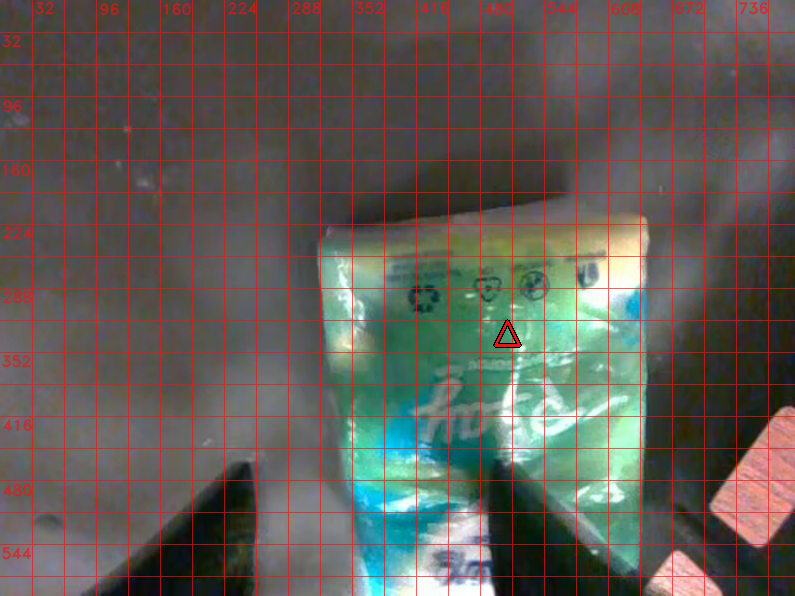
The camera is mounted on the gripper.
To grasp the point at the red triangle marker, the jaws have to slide right.
